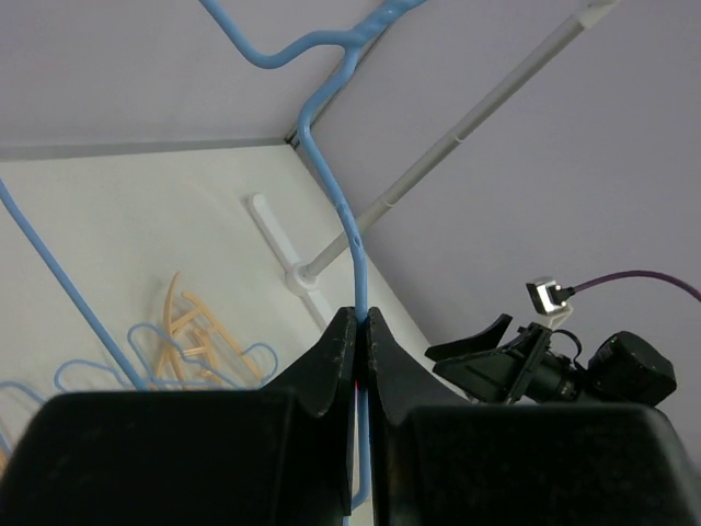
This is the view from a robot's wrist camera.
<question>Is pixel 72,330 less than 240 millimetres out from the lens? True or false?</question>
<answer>False</answer>
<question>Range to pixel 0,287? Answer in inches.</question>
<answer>About 19.2 inches</answer>
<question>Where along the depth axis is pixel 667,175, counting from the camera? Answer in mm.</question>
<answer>About 656 millimetres</answer>
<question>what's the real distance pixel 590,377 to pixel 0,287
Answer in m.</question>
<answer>About 0.666 metres</answer>
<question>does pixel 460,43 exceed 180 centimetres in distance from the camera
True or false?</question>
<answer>False</answer>
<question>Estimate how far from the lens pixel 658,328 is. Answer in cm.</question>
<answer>About 72.5 centimetres</answer>
